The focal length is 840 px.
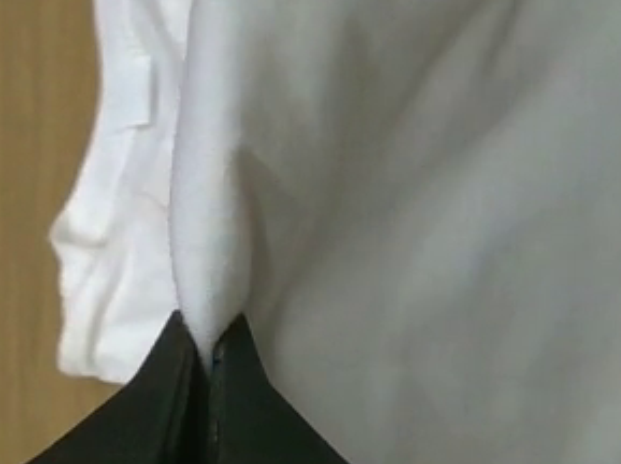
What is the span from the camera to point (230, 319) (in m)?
0.134

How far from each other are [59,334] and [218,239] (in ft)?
0.931

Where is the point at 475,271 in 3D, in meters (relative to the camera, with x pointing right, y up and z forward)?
(0.037, -0.009, 0.192)

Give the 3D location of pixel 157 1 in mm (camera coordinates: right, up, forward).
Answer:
(-64, 97, 349)

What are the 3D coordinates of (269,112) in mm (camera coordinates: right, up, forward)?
(-7, 20, 142)

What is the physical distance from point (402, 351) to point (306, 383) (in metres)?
0.027

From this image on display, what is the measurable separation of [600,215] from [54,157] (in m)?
0.273

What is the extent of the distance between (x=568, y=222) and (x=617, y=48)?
45mm

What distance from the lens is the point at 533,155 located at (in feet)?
0.653

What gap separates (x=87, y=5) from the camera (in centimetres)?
38.9

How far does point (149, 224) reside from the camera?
0.344 m

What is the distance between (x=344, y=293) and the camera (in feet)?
0.557

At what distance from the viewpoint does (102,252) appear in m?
0.361

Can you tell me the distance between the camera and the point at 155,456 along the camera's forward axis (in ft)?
0.277

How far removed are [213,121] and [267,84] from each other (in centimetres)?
1.1

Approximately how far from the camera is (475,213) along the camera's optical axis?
191 millimetres

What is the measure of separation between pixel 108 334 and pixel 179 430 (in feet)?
0.896

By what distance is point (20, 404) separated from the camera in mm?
408
